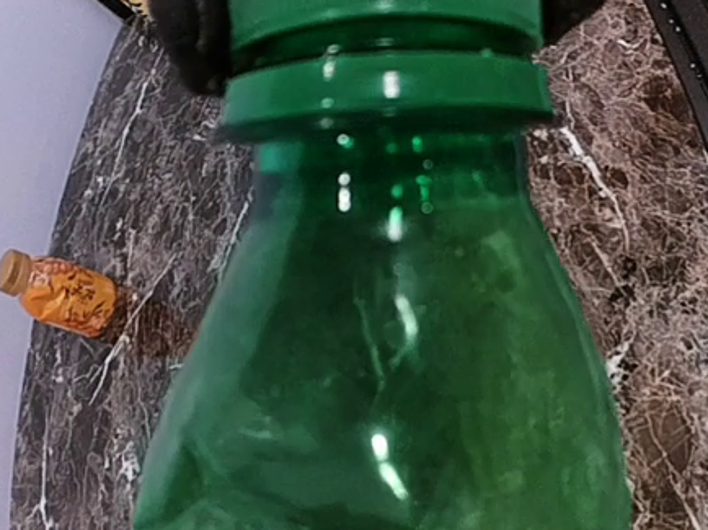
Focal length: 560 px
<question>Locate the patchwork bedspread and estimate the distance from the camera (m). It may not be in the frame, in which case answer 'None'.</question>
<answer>None</answer>
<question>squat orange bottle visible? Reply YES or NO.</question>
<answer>YES.</answer>
